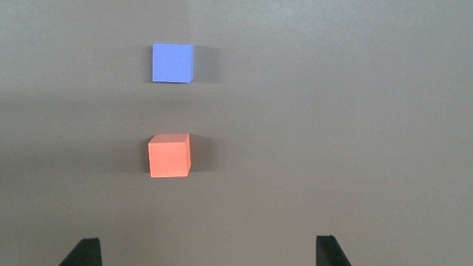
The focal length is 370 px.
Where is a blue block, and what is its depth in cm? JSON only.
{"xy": [172, 58], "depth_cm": 57.6}
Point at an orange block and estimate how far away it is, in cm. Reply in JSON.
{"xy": [169, 148], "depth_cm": 60.7}
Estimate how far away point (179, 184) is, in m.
0.684
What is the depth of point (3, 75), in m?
0.645
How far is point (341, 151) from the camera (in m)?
0.670
